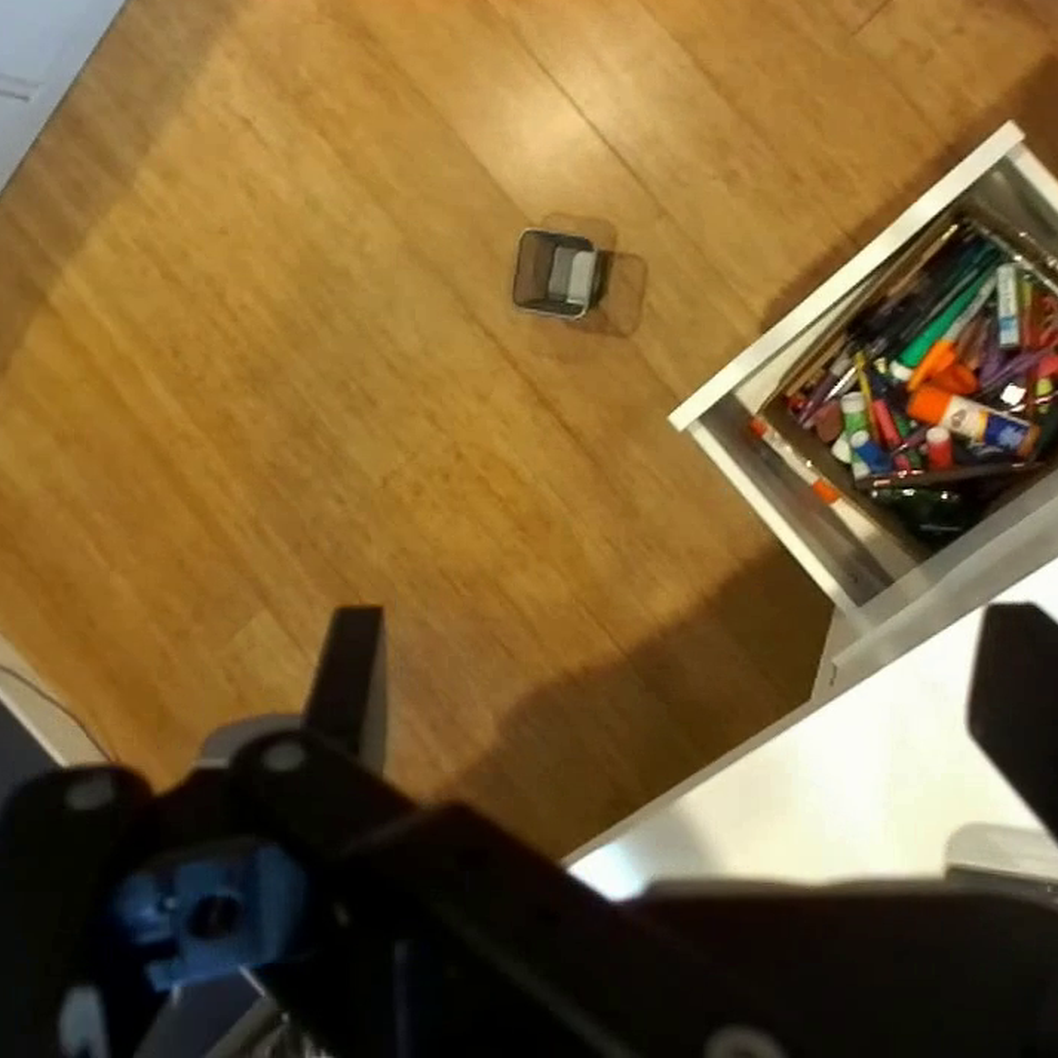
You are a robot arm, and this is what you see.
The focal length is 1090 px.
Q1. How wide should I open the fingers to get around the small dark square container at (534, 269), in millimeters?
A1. 111 mm or so.

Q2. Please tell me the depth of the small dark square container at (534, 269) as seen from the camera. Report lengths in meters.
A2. Maybe 1.365 m.

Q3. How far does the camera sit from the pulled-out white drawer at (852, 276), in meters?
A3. 0.842 m.

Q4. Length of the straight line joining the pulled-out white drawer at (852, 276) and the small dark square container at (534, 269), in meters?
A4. 0.580 m or so.

